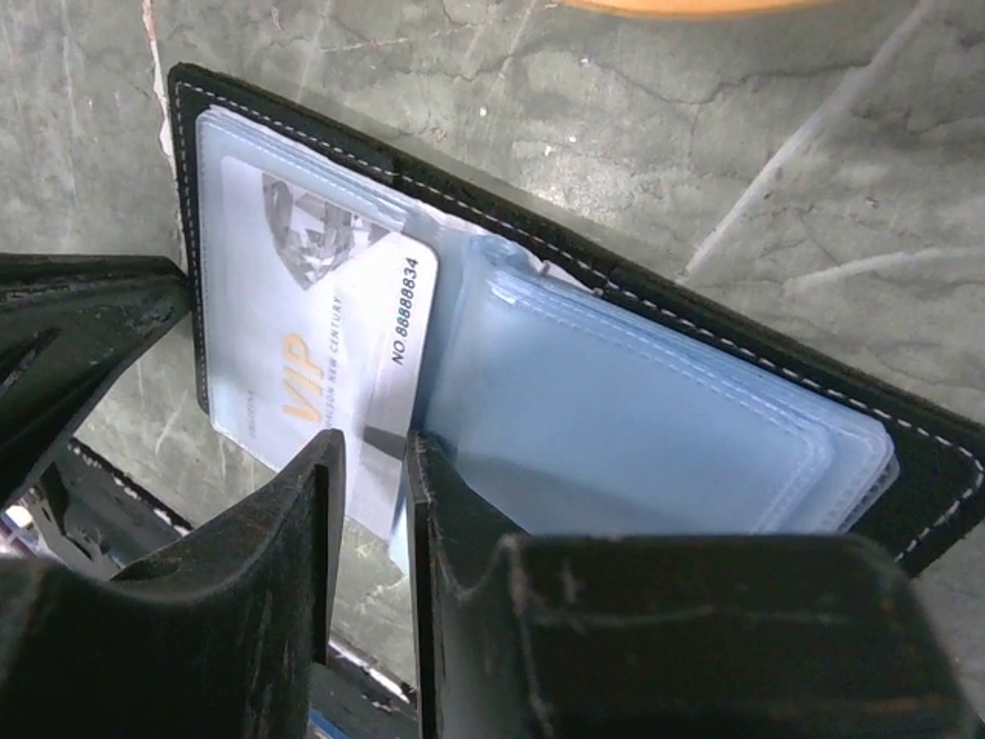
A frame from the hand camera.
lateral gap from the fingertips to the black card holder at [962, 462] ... 80 mm to the right
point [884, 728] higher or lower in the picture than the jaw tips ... lower
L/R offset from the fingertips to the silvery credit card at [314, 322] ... 13 mm to the left
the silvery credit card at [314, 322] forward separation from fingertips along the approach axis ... 20 mm
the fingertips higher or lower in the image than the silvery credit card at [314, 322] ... lower
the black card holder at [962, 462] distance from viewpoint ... 88 mm
